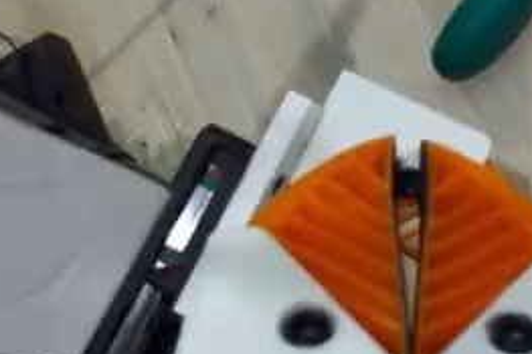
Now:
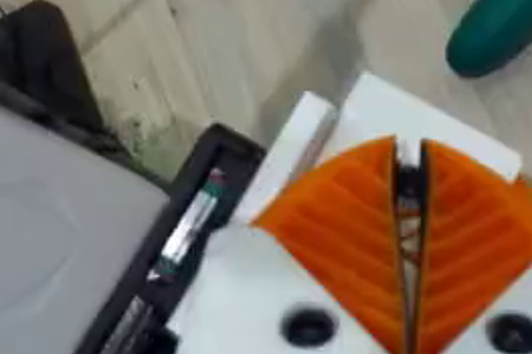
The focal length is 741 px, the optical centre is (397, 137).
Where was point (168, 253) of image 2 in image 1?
[172, 244]
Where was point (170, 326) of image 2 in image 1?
[177, 311]
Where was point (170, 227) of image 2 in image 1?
[173, 220]
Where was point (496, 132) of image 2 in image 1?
[485, 129]
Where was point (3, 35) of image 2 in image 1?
[15, 66]
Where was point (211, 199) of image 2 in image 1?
[208, 192]
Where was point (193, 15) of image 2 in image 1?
[192, 39]
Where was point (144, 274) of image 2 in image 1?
[152, 263]
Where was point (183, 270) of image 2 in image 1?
[185, 258]
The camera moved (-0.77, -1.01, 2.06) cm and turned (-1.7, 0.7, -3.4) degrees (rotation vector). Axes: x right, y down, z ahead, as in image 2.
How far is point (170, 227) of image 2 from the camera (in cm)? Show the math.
Match in image 1: (173, 220)
Lens distortion: small
Without the rotation = (173, 220) rotated by (1.7, -0.7, 3.4) degrees = (160, 184)
Shift in y = 184 − 227 = -43 px
Pixels from centre = 184 − 137 = 47 px
Depth = (focal length × move down − pixels from centre × move ahead) / shift = (741 × (-1.01) − 47 × 2.06) / (-43) = (-748.41 − 96.82) / (-43) = -845.23 / (-43) = 19.7 cm
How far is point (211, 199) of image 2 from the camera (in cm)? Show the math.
Match in image 1: (208, 192)
Lens distortion: small
Without the rotation = (208, 192) rotated by (1.7, -0.7, 3.4) degrees = (196, 159)
Shift in y = 159 − 199 = -40 px
Pixels from centre = 159 − 137 = 22 px
Depth = (focal length × move down − pixels from centre × move ahead) / shift = (741 × (-1.01) − 22 × 2.06) / (-40) = (-748.41 − 45.32) / (-40) = -793.73 / (-40) = 19.8 cm
